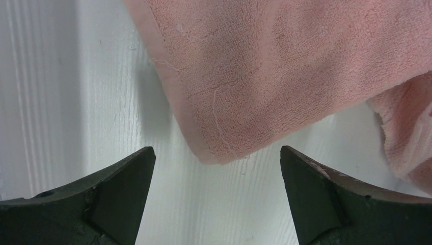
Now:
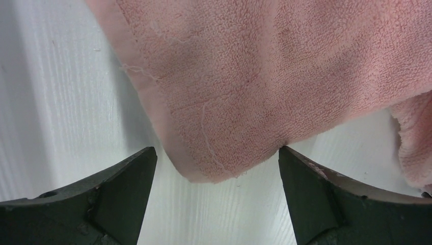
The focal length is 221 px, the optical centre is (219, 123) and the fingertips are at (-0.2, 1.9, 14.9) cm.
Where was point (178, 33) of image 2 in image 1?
[198, 33]
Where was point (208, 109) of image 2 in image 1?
[218, 94]
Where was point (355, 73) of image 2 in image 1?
[339, 70]
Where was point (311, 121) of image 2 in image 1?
[304, 109]
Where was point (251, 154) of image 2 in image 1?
[254, 137]
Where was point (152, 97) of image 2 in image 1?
[173, 85]
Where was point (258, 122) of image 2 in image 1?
[260, 111]
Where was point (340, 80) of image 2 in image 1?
[326, 75]
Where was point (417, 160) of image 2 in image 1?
[399, 151]
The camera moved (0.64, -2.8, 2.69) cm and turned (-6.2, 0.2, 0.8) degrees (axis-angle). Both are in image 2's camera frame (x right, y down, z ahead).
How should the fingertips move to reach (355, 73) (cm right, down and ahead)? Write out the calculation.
Same point in image 1: (339, 70)
Lens distortion: small
Without the rotation = (339, 70) rotated by (6.2, -0.2, -0.8) degrees = (341, 42)
Disparity in y = 42 - 73 = -31 px
Pixels from centre = 42 - 123 = -81 px
Depth = (focal length * move down - pixels from centre * move ahead) / disparity = (221 * (-2.8) - (-81) * 2.69) / (-31) = (-618.8 - (-217.89)) / (-31) = -400.91 / (-31) = 12.9 cm
Right of the camera: about 8.1 cm
Down from the camera: about -2.9 cm
From the fingertips = (right, down, depth) - fingertips = (8.1, -2.9, 12.9) - (-0.2, 1.9, 14.9) = (8.3, -4.8, -2.0) cm
Between the fingers? no
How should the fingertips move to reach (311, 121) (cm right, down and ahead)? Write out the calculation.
Same point in image 1: (304, 109)
Lens distortion: small
Without the rotation = (304, 109) rotated by (6.2, -0.2, -0.8) degrees = (304, 84)
Disparity in y = 84 - 121 = -37 px
Pixels from centre = 84 - 123 = -39 px
Depth = (focal length * move down - pixels from centre * move ahead) / disparity = (221 * (-2.8) - (-39) * 2.69) / (-37) = (-618.8 - (-104.91)) / (-37) = -513.89 / (-37) = 13.9 cm
Right of the camera = (x - centre x) * depth / focal length = (311 - 219) * 13.9 / 221 = 5.8 cm
Down from the camera = (y - centre y) * depth / focal length = (121 - 123) * 13.9 / 221 = -0.1 cm
From the fingertips = (right, down, depth) - fingertips = (5.8, -0.1, 13.9) - (-0.2, 1.9, 14.9) = (6.0, -2.0, -1.0) cm
Between the fingers? no
